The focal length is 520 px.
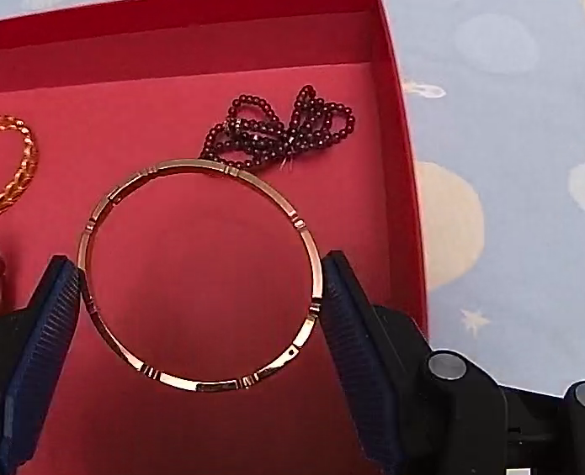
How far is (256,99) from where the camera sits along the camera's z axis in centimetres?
20.5

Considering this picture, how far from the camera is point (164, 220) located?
0.198 metres

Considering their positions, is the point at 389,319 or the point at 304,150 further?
the point at 304,150

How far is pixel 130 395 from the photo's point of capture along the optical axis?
0.169 meters

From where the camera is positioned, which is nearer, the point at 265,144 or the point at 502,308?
the point at 502,308

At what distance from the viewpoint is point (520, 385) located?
0.160 metres

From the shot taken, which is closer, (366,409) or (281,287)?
(366,409)

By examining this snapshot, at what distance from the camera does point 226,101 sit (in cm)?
21.9

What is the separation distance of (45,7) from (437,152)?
24.4 centimetres

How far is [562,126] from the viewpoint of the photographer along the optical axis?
7.90 inches

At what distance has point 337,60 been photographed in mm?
218

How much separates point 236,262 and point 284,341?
0.035 metres

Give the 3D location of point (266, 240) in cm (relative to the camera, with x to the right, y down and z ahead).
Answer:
(-0.9, 0.1, 19.1)

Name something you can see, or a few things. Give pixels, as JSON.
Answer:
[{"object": "rose-gold bangle", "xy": [200, 275]}]

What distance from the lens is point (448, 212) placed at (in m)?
0.190

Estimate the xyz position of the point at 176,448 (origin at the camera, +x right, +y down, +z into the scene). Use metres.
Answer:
(-0.035, 0.071, 0.161)

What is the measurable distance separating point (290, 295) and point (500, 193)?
0.089 metres
